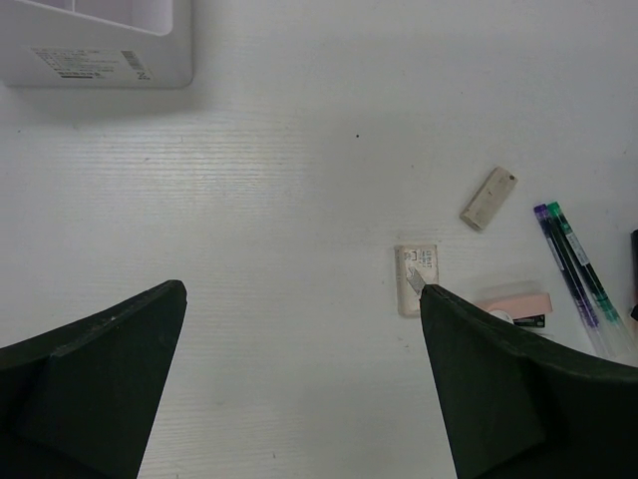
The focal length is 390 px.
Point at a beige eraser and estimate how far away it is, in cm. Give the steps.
Pixel: (488, 198)
Opposite edges: (469, 226), (508, 171)
Size in pixels = sqrt((508 - 469)**2 + (226 - 171)**2) = 67 px
Physical size ~ 5.7 cm
Depth = focal length * physical size / size in pixels = 390 * 5.7 / 67 = 33.2 cm
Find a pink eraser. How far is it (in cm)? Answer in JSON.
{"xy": [518, 302], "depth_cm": 29.9}
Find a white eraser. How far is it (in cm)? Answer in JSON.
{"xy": [418, 270], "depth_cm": 30.0}
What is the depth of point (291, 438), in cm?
29.4
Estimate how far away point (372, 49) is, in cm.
32.5
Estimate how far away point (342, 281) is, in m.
0.308
